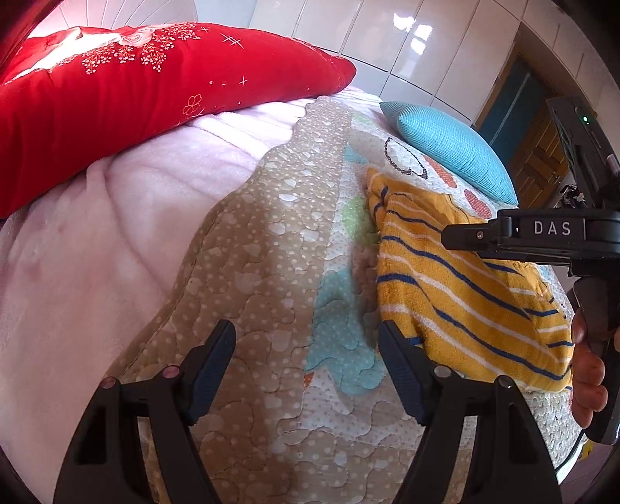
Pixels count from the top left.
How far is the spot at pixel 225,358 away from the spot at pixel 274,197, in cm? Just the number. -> 15.1
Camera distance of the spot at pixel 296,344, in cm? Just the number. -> 13.3
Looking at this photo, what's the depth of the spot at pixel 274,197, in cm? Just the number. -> 20.8
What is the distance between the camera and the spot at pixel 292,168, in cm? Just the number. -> 24.8
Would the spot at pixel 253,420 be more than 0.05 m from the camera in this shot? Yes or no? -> Yes
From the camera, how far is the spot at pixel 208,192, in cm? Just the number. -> 20.2
